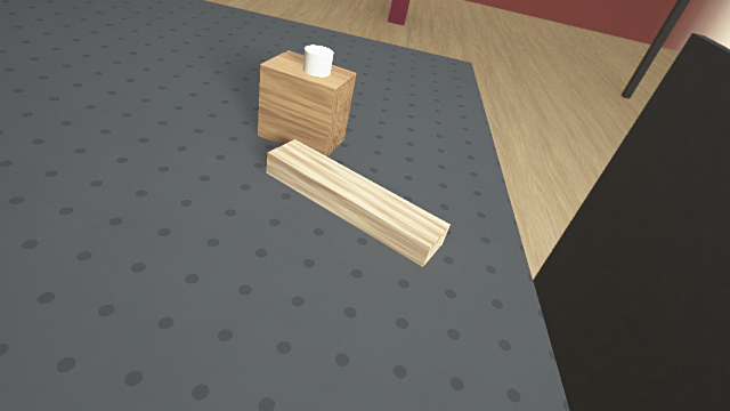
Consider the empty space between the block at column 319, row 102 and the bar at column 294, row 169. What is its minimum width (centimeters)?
1.4 cm
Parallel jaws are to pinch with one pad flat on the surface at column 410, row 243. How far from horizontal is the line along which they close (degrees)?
1°
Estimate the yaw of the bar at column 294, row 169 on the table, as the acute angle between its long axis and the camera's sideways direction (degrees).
34°
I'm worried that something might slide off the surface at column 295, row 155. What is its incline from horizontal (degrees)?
0°
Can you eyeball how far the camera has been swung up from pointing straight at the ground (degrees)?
53°
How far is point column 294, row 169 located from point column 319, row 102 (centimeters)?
6.4 cm
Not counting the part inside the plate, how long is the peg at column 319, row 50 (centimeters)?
1.8 cm
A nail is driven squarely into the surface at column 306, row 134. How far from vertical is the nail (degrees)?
90°
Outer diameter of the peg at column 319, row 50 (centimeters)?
2.4 cm
